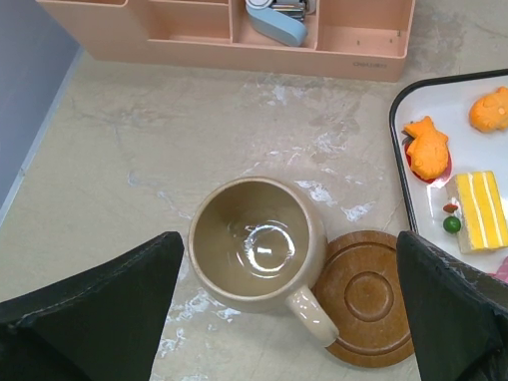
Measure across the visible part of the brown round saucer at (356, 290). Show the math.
Real span ≈ 10.6 cm
Edges: (349, 234), (371, 367)
Span in the image = √((371 - 349)² + (367 - 234)²) = 135 px
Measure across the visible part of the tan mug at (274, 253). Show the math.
Real span ≈ 8.5 cm
Edges: (251, 311), (300, 192)
Span in the image = √((300 - 251)² + (311 - 192)²) = 129 px
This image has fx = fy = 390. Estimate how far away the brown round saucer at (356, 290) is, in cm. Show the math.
Distance from the camera = focal length · real span / span in the image = 390 · 10.6 / 135 = 30.6 cm
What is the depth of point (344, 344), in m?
0.31
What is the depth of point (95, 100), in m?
0.40
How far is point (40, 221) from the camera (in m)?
0.36
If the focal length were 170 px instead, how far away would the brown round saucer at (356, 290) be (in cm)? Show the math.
Distance from the camera = focal length · real span / span in the image = 170 · 10.6 / 135 = 13.3 cm
